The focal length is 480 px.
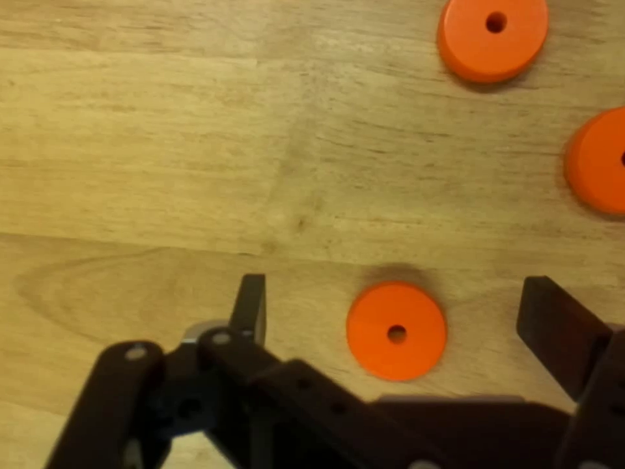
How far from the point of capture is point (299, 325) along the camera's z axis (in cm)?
18.9

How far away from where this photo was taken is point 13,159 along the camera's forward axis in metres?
0.197

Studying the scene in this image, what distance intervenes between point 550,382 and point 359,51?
144 mm

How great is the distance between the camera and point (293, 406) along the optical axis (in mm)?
85

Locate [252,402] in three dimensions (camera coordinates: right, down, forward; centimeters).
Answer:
(-1.2, 3.3, 9.4)

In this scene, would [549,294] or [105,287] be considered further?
[105,287]

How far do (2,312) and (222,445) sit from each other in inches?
5.69

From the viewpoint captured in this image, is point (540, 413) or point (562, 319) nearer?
point (540, 413)

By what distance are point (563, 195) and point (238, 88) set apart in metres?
0.128

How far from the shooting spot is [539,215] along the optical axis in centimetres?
17.8

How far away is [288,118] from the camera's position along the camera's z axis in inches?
7.27

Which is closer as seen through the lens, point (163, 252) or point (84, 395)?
point (84, 395)

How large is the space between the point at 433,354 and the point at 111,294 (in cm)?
13.0

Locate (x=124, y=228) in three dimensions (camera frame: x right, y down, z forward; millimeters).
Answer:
(-77, -2, 194)

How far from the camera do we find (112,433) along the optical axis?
3.28 inches

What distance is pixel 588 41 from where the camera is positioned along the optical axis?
0.173m

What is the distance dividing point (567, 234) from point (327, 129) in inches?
3.81

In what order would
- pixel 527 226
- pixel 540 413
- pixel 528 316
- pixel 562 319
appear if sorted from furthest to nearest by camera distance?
pixel 527 226 → pixel 528 316 → pixel 562 319 → pixel 540 413

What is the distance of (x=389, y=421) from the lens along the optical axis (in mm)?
79

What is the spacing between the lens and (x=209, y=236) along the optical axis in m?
0.190

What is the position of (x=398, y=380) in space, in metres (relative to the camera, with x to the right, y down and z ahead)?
(0.032, 0.054, 0.176)

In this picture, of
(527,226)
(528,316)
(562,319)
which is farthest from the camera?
(527,226)

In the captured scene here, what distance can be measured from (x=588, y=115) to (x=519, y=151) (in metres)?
0.027
